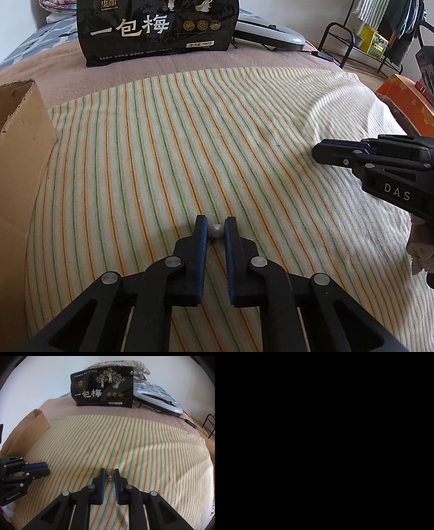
1. Out of the small pearl earring at <215, 230> and the striped cloth at <199, 147>, which one is the farther away?
the striped cloth
2. which of the black snack bag at <160, 15> and pixel <342, 243> does the camera see from farther away
the black snack bag at <160, 15>
3. Which of pixel <191, 96> and the metal rack at <349, 43> is the camera farther from?
the metal rack at <349, 43>
4. Please identify which of pixel <357, 300> and pixel <384, 142> is nearest the camera.
pixel <357, 300>
